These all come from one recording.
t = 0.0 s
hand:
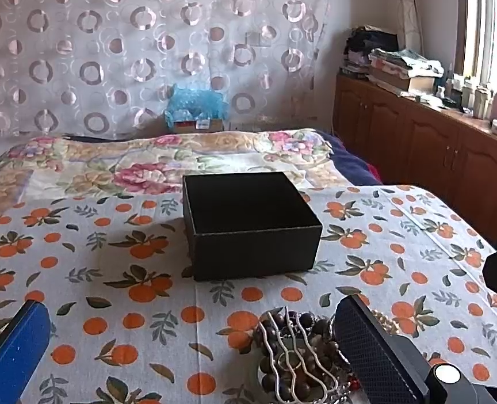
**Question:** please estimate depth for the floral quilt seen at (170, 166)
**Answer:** 130 centimeters

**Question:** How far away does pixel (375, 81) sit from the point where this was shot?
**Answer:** 197 centimeters

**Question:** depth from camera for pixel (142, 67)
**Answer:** 196 centimeters

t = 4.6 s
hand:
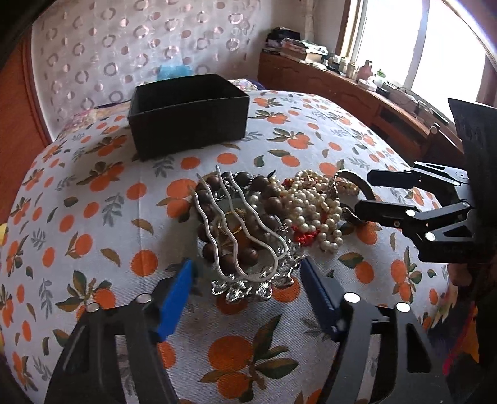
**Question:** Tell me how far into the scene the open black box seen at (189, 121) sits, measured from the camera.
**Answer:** 17 centimeters

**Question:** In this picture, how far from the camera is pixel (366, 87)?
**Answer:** 93 centimeters

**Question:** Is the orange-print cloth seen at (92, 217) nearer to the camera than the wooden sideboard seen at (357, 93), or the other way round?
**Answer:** The orange-print cloth

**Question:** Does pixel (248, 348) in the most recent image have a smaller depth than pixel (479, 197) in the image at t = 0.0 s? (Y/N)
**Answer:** Y

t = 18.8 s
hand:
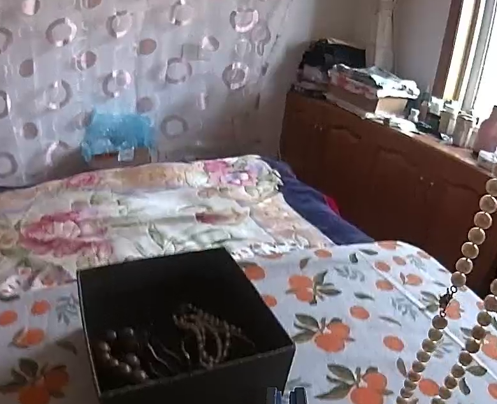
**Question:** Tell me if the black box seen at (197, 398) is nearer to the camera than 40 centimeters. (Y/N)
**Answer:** Y

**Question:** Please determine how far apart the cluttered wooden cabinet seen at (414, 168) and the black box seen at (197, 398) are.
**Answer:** 152 centimeters

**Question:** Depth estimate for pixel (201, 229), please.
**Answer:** 108 centimeters

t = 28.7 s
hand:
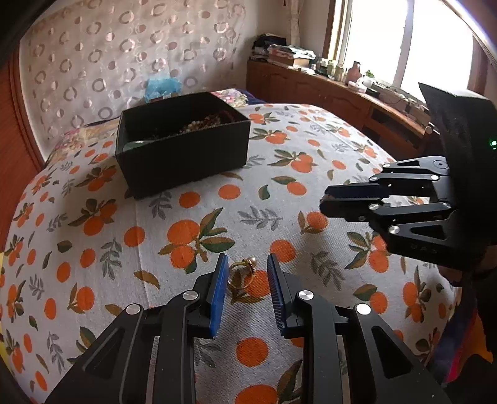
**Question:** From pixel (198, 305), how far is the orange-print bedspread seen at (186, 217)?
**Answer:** 10 centimeters

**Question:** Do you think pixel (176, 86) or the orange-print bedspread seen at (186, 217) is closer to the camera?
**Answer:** The orange-print bedspread seen at (186, 217)

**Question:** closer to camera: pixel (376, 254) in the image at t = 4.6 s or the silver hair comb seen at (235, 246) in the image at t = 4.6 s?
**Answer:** The silver hair comb seen at (235, 246) in the image at t = 4.6 s

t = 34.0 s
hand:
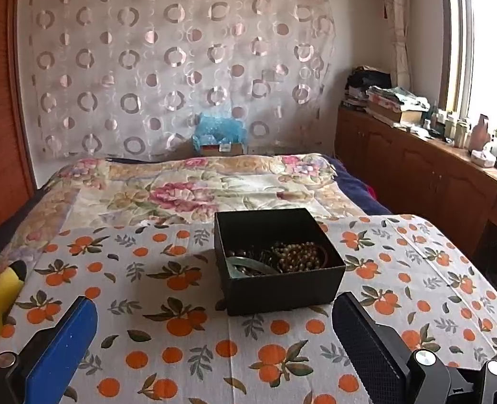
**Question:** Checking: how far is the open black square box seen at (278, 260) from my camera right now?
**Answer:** 38 centimeters

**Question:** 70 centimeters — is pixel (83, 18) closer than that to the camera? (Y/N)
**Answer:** N

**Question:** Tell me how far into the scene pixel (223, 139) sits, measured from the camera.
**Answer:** 198 centimeters

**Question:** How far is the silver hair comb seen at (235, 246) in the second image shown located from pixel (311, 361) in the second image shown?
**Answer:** 9 centimeters

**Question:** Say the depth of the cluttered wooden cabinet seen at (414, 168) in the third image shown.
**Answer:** 153 centimeters

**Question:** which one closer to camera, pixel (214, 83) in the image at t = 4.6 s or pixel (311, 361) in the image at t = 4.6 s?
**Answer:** Pixel (311, 361) in the image at t = 4.6 s

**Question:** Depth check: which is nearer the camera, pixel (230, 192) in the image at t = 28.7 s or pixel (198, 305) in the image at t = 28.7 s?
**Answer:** Pixel (198, 305) in the image at t = 28.7 s

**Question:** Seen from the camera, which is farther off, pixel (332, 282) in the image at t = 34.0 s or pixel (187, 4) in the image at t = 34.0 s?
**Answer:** Pixel (187, 4) in the image at t = 34.0 s

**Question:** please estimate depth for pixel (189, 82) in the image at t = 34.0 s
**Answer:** 194 centimeters

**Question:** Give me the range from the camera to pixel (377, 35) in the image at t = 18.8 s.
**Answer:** 199 centimeters

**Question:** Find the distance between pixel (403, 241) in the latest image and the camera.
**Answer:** 45 centimeters

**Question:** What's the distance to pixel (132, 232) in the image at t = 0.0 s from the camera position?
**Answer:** 41 centimeters

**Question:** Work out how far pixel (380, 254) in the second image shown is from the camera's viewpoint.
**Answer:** 14 centimeters

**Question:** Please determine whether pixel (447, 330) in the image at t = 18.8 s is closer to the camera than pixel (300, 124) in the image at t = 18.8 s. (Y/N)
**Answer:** Y

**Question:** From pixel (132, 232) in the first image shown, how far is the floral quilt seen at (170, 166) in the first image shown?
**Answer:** 92 centimeters

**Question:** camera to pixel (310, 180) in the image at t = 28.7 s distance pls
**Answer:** 21 centimeters

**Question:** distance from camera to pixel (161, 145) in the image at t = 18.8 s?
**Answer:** 212 centimeters

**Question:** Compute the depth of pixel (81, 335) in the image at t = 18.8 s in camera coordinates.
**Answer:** 29 centimeters

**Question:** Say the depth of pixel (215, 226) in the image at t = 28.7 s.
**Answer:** 16 centimeters

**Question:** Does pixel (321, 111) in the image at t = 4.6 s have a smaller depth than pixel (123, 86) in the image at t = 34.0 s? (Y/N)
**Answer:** Y

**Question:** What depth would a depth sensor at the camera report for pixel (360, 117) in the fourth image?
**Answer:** 103 centimeters

